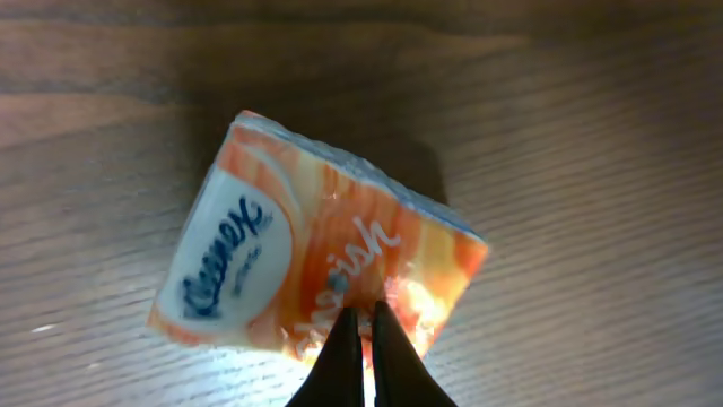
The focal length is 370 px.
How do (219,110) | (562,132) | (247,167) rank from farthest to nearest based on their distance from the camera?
(562,132)
(219,110)
(247,167)

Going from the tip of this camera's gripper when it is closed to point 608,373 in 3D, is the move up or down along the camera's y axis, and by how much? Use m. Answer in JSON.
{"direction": "down", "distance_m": 0.035}

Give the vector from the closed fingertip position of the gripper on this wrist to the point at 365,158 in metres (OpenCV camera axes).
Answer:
(0.002, -0.048, 0.019)

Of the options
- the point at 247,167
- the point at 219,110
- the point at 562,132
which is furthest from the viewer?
the point at 562,132

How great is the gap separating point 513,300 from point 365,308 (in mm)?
70

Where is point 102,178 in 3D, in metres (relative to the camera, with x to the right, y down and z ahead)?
(-0.072, -0.007, 0.102)

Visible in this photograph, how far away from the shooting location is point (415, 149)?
0.116 meters

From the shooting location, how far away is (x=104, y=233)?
4.13 inches

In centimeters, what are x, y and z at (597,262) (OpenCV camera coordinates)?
(9.0, 2.3, 13.6)

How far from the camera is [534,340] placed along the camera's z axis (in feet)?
0.454

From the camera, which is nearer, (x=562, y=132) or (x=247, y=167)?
(x=247, y=167)

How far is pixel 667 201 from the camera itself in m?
0.137

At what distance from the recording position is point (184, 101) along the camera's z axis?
102mm

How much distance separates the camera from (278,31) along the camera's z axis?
0.336ft

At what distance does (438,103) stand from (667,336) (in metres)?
0.138

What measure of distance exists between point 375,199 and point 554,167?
7.4 centimetres

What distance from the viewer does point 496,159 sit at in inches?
4.78

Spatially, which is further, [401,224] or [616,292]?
[616,292]

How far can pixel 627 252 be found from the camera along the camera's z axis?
138 millimetres

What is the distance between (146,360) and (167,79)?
0.281 ft

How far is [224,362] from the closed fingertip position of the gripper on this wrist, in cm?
5.2

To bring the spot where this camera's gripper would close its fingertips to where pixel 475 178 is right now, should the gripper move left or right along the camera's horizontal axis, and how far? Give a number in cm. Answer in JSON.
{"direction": "right", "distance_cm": 3.9}

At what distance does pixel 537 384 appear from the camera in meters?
0.142

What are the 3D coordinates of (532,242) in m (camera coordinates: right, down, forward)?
(0.062, 0.014, 0.130)

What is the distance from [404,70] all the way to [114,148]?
0.086 meters

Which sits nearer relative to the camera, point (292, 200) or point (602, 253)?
point (292, 200)

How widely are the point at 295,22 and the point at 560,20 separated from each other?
84 millimetres
